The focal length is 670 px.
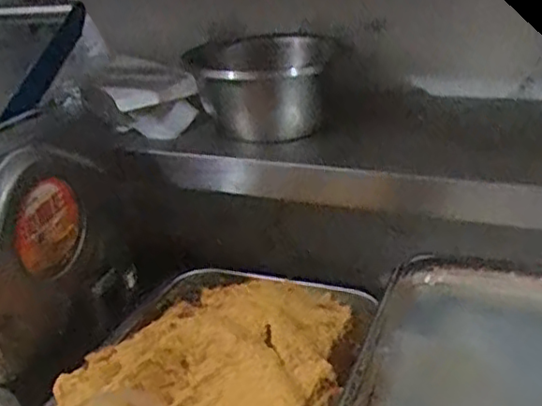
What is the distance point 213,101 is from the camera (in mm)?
783

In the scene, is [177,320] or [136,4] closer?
[177,320]

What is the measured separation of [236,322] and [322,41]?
1.248 ft

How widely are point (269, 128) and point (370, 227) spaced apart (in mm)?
505

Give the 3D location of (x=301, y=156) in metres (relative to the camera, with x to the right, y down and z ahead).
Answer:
(0.038, -0.057, 0.820)

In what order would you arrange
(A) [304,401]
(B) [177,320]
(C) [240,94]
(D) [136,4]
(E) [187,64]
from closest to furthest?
(A) [304,401], (B) [177,320], (C) [240,94], (E) [187,64], (D) [136,4]

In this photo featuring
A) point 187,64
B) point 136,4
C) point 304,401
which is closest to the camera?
point 304,401

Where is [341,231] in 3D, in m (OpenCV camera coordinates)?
(0.122, 0.050, 1.167)

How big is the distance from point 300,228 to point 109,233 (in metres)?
0.40

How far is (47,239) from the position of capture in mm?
642

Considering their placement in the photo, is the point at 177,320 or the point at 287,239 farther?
the point at 287,239

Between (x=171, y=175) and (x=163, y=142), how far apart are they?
0.06m

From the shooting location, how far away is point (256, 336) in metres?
0.63

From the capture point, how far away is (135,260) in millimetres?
856

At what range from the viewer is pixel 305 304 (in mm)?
697

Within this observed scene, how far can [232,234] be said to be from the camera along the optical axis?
38.88 inches

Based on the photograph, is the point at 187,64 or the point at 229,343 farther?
the point at 187,64

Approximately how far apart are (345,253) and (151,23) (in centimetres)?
51.5

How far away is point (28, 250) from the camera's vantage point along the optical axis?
62.8cm

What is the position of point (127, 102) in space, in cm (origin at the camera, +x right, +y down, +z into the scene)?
(-18.1, -12.7, 83.9)

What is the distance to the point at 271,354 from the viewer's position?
61.3 centimetres

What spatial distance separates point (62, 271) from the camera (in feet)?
2.18

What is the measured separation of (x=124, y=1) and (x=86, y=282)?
47.2 centimetres
